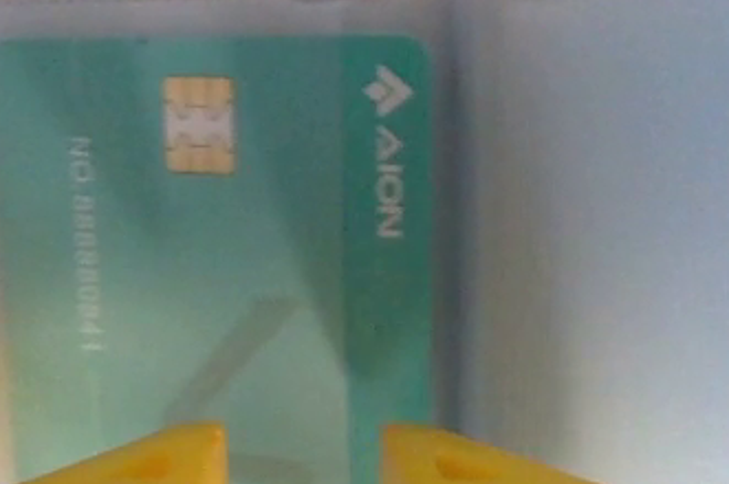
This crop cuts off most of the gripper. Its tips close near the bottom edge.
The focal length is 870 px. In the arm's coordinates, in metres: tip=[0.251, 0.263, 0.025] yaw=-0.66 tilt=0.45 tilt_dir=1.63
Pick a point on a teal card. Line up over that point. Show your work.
Teal card: pixel (232, 262)
Where the gripper would land: (324, 435)
Error right in the image ≈ -0.011 m
Error up in the image ≈ 0.021 m
Image right, in the arm's axes = (cos(yaw), sin(yaw)) = (cos(-0.66), sin(-0.66)) = (0.790, -0.613)
Image up, in the arm's axes = (-sin(yaw), cos(yaw)) = (0.613, 0.790)
Move = error right × image right + error up × image up = -0.011 × (0.790, -0.613) + 0.021 × (0.613, 0.790) = (0.004, 0.023) m
Goal = tip + move = (0.251, 0.263) + (0.004, 0.023) = (0.255, 0.286) m
Length of the move = √(0.004² + 0.023²) = 0.023 m
Already lined up (within 0.02 m)? 0.023 ≥ 0.02, so no
